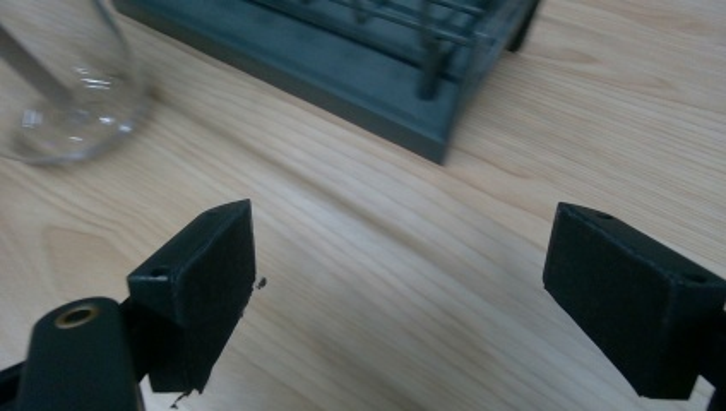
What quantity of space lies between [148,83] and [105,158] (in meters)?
0.05

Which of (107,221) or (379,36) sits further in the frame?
(379,36)

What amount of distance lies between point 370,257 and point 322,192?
0.04 metres

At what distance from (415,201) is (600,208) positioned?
74mm

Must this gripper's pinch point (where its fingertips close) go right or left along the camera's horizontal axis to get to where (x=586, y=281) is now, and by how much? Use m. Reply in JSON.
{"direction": "right", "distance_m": 0.039}

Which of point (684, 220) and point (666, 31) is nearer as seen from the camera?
point (684, 220)

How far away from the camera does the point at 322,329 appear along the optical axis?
124mm

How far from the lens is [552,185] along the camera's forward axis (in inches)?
6.04

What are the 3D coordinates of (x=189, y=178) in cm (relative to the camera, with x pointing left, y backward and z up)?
(7.4, -15.9, 1.1)

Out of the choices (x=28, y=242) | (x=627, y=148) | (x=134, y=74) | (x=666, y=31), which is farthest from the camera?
(x=666, y=31)

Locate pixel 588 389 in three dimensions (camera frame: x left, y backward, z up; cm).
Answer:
(-6.9, -11.3, -5.7)

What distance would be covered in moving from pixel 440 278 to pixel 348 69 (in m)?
0.10

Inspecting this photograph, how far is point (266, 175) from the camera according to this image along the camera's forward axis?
15.9 cm

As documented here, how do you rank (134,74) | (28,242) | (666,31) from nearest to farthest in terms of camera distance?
(28,242) < (134,74) < (666,31)

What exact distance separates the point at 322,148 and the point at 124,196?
85 mm

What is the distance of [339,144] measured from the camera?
0.550ft

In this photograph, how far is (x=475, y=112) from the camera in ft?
0.58

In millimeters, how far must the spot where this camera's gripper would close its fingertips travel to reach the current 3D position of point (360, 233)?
33

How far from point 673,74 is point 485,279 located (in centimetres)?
16.0

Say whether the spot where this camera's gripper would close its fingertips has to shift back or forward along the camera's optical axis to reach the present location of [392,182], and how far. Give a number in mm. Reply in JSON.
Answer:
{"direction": "forward", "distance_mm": 44}

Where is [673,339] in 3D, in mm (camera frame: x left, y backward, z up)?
(-52, -62, -23)

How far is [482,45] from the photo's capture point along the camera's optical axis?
0.14 meters

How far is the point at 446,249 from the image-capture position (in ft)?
0.46

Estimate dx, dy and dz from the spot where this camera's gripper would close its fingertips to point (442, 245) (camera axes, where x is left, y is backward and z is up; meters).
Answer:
(-0.021, -0.027, -0.009)

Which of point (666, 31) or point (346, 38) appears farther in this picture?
point (666, 31)

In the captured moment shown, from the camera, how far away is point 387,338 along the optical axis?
4.82 inches

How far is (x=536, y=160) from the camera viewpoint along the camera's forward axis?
161mm
